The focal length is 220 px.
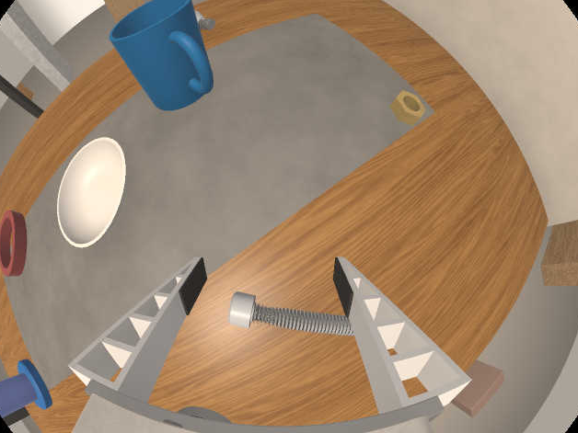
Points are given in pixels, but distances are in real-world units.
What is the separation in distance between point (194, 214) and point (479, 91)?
456 millimetres

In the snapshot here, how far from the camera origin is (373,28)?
8.97 inches

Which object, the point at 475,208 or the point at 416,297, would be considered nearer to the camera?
the point at 416,297

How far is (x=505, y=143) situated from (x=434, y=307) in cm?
29.4

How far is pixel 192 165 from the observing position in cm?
17.1

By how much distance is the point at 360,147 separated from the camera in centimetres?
18.3

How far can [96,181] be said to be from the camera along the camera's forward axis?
159 mm

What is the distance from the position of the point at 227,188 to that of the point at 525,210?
41.0 cm

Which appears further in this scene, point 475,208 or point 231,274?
point 475,208

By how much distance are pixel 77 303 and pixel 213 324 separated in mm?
164

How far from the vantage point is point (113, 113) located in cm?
17.8

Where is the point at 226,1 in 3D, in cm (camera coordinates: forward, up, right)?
(22.7, 36.2, -10.4)

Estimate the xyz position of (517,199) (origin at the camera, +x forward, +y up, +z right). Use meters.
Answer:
(0.193, 0.027, 0.337)

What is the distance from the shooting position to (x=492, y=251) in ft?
0.574

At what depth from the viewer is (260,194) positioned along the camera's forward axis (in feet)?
0.557

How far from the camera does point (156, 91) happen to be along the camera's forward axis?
0.149 m

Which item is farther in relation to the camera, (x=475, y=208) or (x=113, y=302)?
(x=475, y=208)
